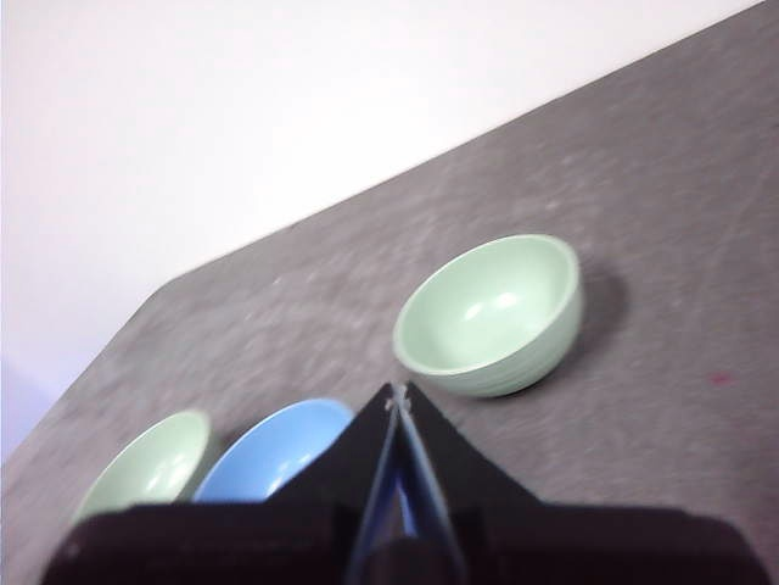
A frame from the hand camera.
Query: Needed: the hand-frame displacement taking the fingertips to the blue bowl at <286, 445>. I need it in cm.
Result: left by 8.3 centimeters, down by 18.1 centimeters, forward by 22.2 centimeters
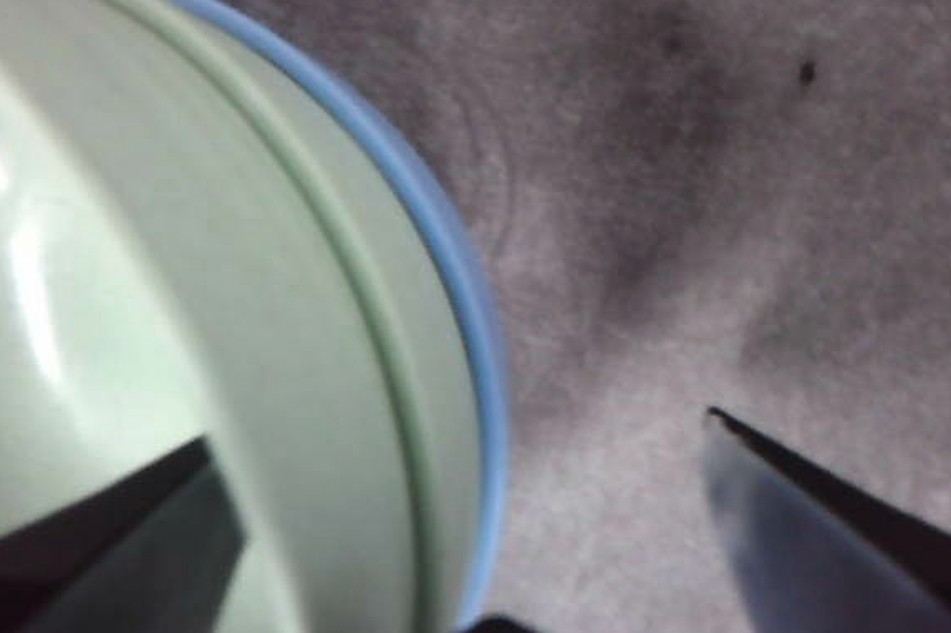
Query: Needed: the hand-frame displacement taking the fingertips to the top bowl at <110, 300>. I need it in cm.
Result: left by 7.9 centimeters, up by 1.1 centimeters, forward by 3.2 centimeters
